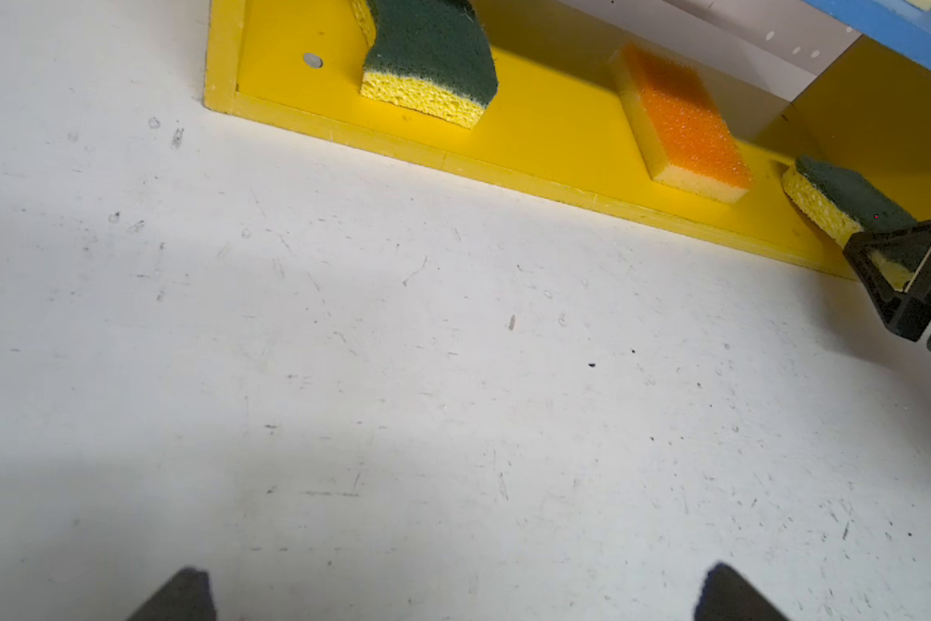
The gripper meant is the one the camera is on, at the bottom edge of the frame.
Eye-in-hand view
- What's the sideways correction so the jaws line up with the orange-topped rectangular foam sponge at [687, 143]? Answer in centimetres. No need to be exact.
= right 15
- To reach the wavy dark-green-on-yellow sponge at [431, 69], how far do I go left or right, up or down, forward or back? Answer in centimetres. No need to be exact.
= left 1; up 6; forward 21
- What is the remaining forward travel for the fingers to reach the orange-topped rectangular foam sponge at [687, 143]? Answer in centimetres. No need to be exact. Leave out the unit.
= 28
